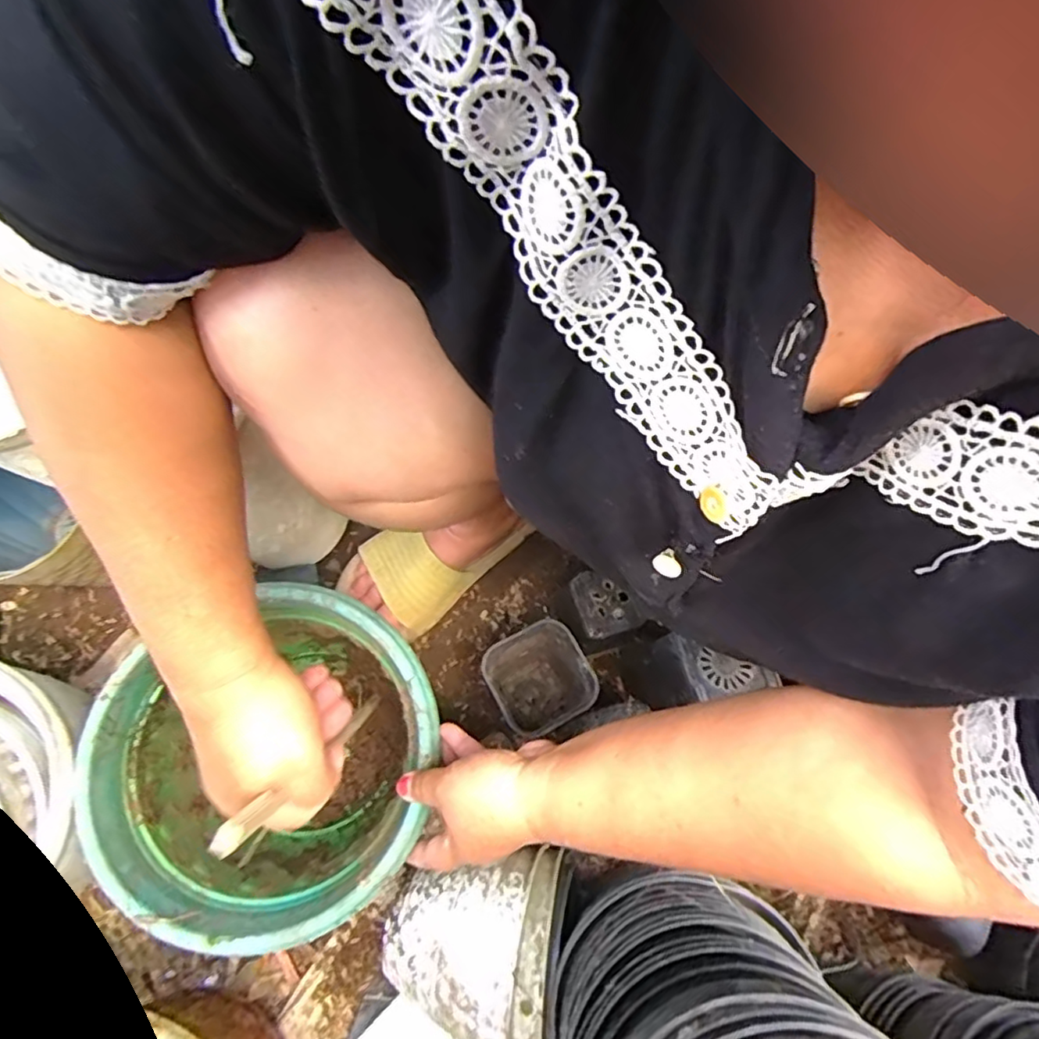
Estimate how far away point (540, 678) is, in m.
0.531
